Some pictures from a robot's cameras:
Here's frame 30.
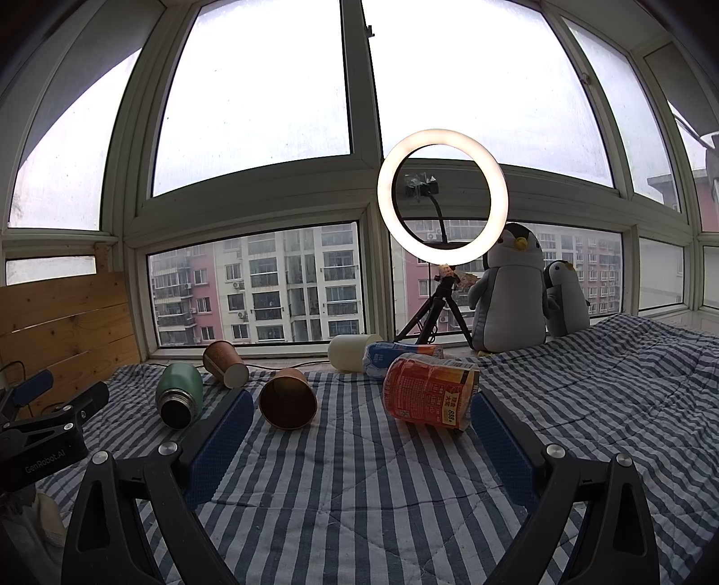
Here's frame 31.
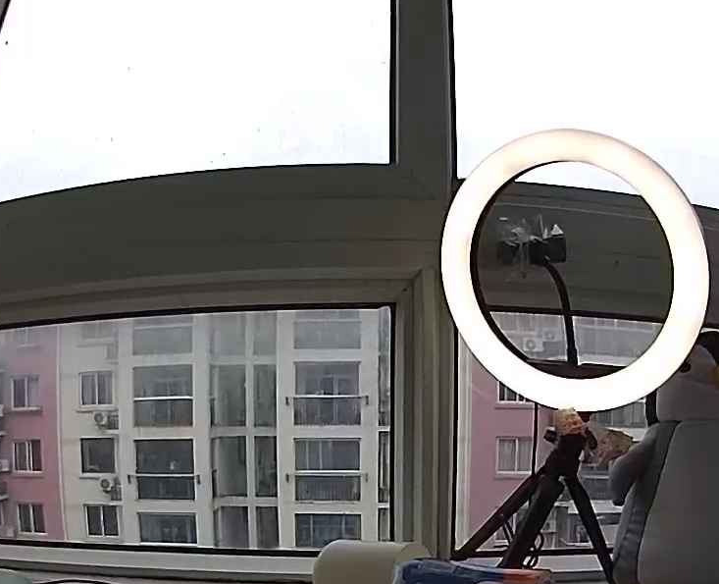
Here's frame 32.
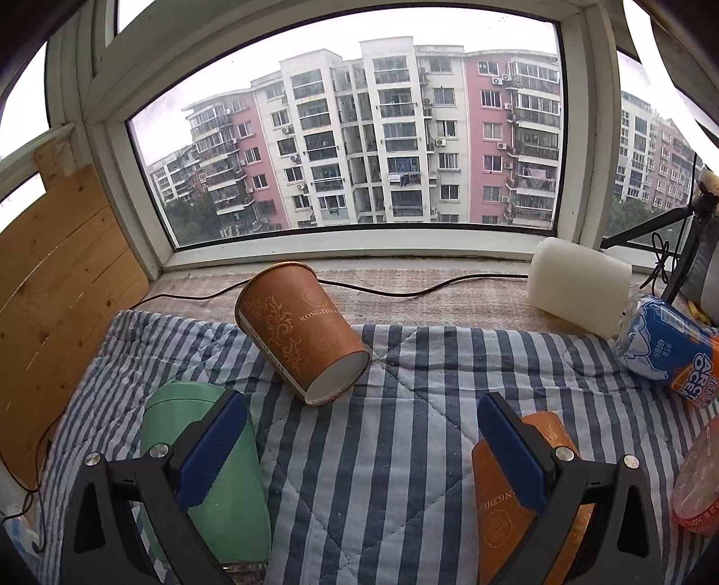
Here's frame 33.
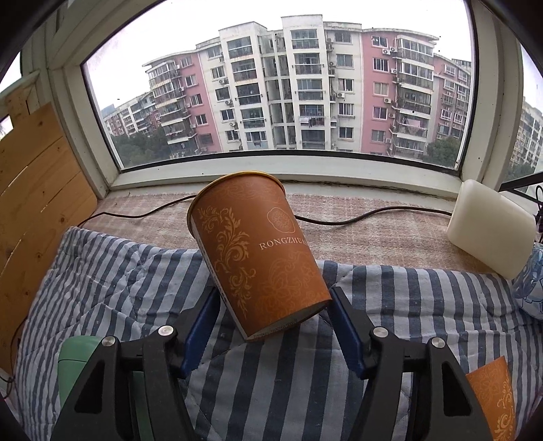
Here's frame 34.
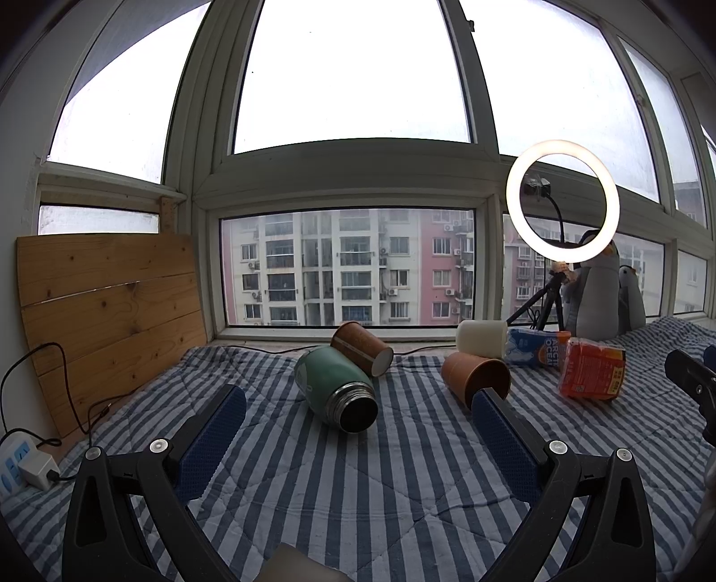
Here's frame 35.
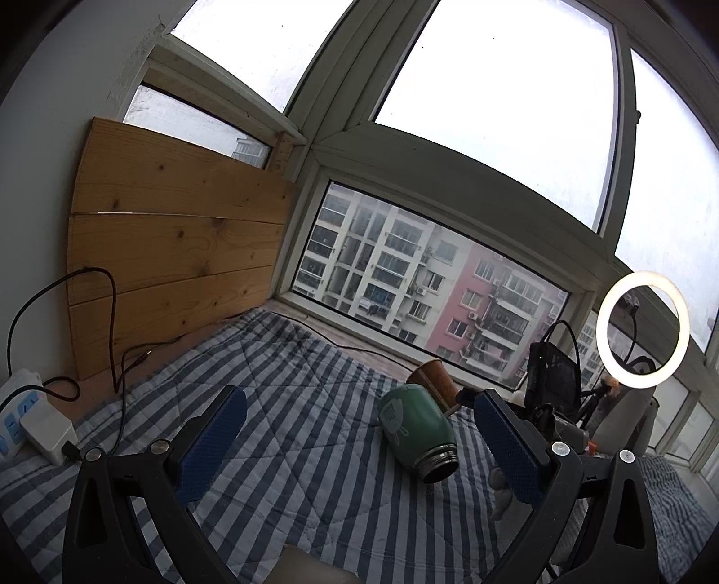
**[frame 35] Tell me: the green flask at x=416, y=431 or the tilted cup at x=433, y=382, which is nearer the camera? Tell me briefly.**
The green flask is closer.

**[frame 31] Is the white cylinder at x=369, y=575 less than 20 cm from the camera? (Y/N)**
N

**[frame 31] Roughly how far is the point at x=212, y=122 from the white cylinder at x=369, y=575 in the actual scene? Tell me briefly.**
Somewhere around 54.9 cm.

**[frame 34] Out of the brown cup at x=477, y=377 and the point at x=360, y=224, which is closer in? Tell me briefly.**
The brown cup at x=477, y=377 is the nearer one.

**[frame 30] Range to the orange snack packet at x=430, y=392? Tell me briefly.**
Approximately 28.5 cm.

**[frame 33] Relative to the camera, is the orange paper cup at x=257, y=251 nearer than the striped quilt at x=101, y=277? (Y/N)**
Y

